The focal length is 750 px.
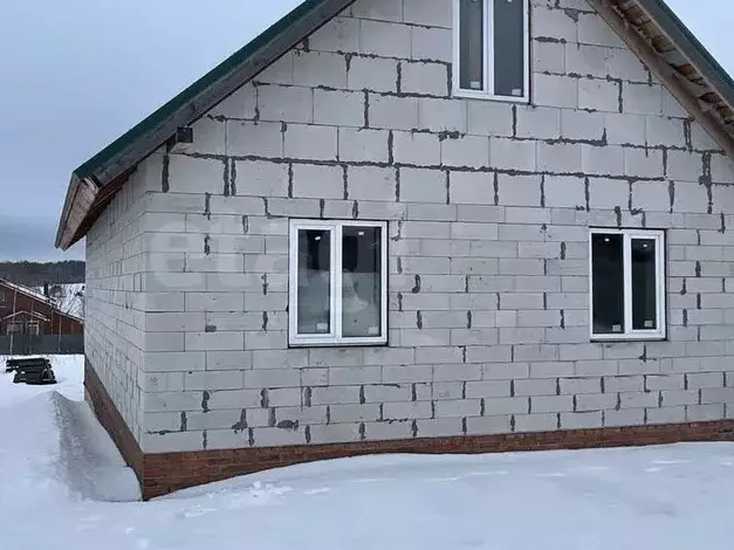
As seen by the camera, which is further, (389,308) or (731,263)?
(731,263)

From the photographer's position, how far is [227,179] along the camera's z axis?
720 cm

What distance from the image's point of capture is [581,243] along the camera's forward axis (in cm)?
879

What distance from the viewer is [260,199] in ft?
24.0

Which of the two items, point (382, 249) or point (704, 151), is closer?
point (382, 249)

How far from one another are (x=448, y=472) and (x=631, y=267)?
3451 millimetres

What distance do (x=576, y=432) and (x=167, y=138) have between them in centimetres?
551

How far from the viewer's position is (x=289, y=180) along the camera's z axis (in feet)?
24.4

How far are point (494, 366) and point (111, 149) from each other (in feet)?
15.2

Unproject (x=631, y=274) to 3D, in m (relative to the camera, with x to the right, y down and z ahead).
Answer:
(3.06, -0.01, 9.16)

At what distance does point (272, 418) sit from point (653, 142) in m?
5.50

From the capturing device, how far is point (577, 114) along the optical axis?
8.76 metres

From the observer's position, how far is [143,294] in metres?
6.99

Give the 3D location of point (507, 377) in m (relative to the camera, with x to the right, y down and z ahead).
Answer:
(1.51, 1.11, 8.40)

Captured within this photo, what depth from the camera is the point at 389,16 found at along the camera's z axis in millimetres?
7887

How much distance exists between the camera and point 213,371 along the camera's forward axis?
7.13 metres

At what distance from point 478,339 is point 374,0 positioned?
149 inches

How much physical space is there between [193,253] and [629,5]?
569 centimetres

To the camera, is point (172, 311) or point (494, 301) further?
point (494, 301)

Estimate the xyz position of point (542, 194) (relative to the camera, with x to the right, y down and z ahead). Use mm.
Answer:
(1938, -897, 8602)

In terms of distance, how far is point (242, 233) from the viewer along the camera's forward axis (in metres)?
7.26
